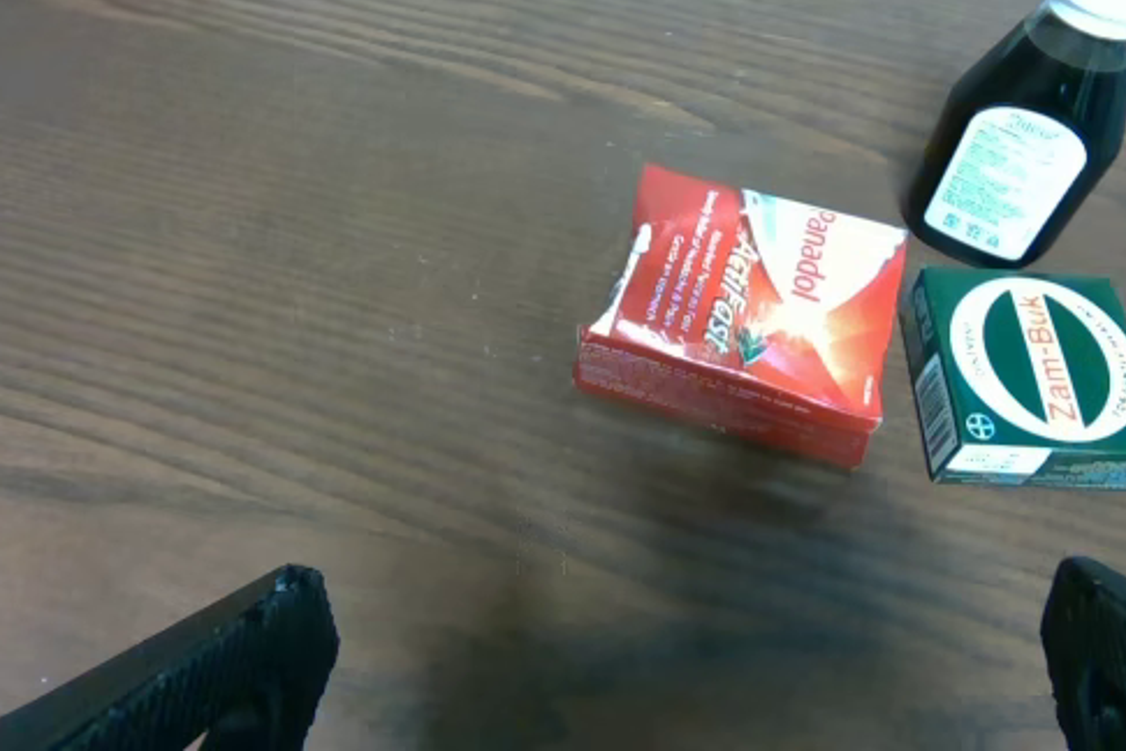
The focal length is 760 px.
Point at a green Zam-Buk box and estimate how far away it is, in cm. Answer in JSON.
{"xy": [1039, 392], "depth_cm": 21.1}
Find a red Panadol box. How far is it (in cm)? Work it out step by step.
Location: (740, 334)
Edges: (624, 276), (884, 351)
Span in the image = sqrt((884 - 624)**2 + (351 - 276)**2) = 271 px
True span ~ 7.5 cm
Distance from the camera = focal length * true span / span in the image = 760 * 7.5 / 271 = 21.0 cm
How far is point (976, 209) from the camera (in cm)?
25.0
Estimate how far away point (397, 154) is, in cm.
27.8
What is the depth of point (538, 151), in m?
0.284
